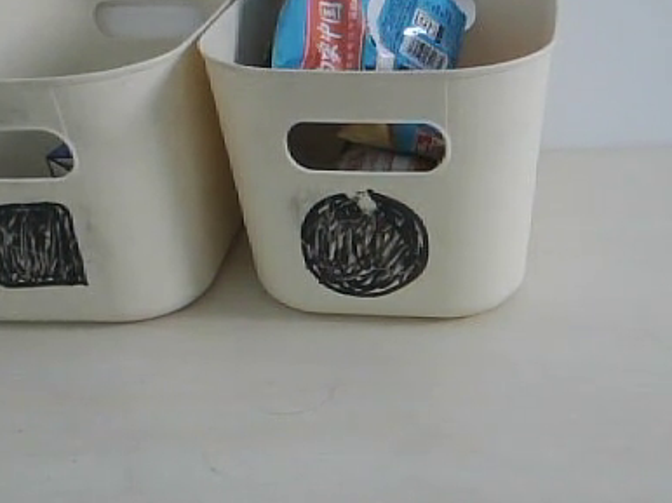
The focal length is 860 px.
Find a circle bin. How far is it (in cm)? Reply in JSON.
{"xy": [368, 244], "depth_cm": 44.4}
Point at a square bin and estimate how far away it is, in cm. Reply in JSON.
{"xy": [37, 244], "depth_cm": 44.4}
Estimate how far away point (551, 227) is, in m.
0.56
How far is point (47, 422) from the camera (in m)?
0.42
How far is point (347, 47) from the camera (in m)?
0.48
